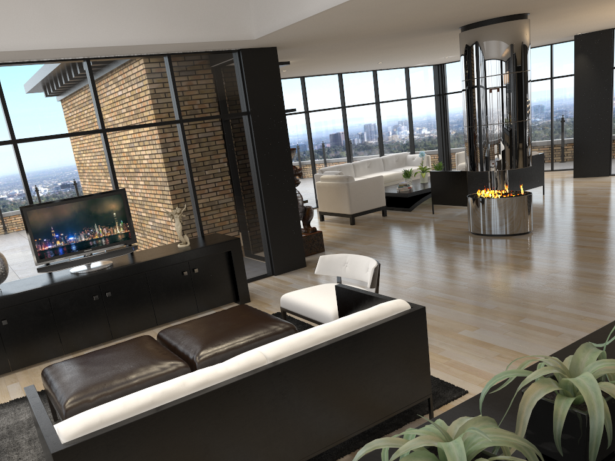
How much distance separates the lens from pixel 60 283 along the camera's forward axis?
5017mm

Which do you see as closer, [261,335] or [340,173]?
[261,335]

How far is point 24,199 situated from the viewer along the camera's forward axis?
552 cm

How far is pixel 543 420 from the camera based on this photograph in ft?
3.79

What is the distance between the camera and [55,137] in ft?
18.4

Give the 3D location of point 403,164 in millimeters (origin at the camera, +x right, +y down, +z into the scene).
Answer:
(2228, -1513, 13109)

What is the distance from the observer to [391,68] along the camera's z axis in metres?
13.1

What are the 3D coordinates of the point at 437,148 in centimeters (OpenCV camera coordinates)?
(328, -204, 1423)

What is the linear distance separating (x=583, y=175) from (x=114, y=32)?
9703 mm

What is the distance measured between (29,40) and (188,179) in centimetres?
212

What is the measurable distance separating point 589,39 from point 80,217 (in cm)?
1003

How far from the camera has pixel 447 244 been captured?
7556 millimetres

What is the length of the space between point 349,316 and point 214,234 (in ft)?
12.0

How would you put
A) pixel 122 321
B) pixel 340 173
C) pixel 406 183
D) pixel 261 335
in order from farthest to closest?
pixel 340 173 → pixel 406 183 → pixel 122 321 → pixel 261 335

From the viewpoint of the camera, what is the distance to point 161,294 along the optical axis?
5.65 metres

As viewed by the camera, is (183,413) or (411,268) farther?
(411,268)

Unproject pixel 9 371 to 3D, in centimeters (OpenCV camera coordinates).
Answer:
(-271, 128, 490)

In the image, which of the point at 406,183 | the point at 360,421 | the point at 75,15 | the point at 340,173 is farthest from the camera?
the point at 340,173

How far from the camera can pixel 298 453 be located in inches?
107

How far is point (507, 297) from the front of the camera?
17.1 feet

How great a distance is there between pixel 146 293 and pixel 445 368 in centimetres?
311

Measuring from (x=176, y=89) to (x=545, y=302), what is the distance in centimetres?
440

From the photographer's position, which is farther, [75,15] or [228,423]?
[75,15]
